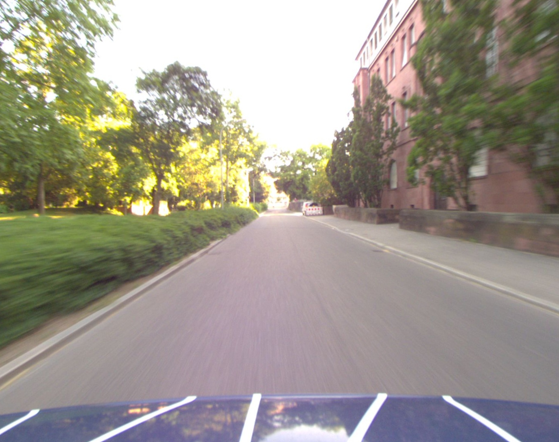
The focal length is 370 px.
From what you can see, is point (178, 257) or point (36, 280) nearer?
point (36, 280)

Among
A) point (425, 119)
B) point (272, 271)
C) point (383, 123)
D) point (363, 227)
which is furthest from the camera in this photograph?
point (383, 123)

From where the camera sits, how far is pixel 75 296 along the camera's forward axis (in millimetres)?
5486

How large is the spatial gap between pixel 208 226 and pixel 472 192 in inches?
475

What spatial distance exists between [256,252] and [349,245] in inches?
173

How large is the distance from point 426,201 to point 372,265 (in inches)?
602

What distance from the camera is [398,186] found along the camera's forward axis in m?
29.4

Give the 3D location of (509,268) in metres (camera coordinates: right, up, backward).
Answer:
(5.33, -1.08, -9.02)

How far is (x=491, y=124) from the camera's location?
10699 millimetres

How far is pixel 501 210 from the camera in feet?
53.2

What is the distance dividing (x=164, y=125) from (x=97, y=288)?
36.9 ft

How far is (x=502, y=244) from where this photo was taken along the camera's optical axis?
11126mm

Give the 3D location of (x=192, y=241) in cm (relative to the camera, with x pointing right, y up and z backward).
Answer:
(-319, -72, -1322)

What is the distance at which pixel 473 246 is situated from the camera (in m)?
12.5

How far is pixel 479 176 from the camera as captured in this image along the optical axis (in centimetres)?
1831

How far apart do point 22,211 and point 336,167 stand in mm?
46342

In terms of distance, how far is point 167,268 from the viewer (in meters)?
9.76

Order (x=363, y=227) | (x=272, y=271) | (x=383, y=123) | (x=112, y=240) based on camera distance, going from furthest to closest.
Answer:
(x=383, y=123)
(x=363, y=227)
(x=272, y=271)
(x=112, y=240)

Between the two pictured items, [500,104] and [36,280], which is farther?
[500,104]

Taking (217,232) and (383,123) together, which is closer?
(217,232)

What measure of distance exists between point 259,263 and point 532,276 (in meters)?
6.47

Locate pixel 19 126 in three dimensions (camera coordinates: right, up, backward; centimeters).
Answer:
(-1460, 526, -1967)

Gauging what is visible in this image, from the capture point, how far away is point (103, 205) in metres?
55.5
